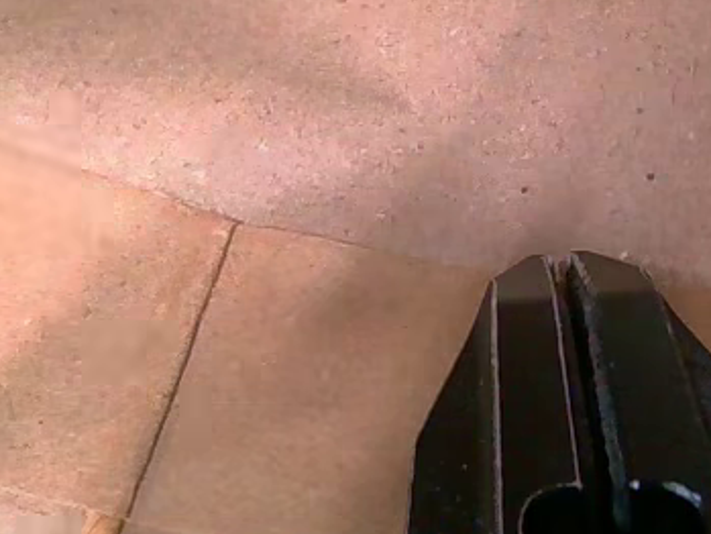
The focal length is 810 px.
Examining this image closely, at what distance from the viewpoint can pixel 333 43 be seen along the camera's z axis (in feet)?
0.395

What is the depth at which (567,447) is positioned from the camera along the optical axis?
0.065 metres

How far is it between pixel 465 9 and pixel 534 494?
0.078m

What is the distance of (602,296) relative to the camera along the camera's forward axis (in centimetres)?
7.9

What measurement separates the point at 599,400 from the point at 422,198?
4.9cm

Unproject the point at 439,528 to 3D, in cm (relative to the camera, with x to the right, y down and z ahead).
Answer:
(0.7, 2.0, 6.2)

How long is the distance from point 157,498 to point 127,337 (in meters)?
0.022

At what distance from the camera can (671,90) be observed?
0.105 m

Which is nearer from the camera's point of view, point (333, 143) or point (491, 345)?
point (491, 345)

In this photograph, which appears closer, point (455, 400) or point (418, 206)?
point (455, 400)

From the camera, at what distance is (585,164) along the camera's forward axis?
0.107m

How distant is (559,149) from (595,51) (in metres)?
0.015

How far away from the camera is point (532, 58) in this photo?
0.368 ft

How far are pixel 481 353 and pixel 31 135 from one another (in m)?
0.082

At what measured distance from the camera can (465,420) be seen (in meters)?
0.070

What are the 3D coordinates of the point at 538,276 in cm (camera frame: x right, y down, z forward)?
(2.1, 0.1, 9.0)

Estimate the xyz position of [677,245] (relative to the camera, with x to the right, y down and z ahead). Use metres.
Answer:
(0.042, -0.003, 0.100)

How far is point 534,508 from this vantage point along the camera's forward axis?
0.062 metres

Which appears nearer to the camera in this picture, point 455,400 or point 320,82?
point 455,400

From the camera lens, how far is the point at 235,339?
0.109 metres

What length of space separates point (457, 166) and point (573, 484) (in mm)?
59
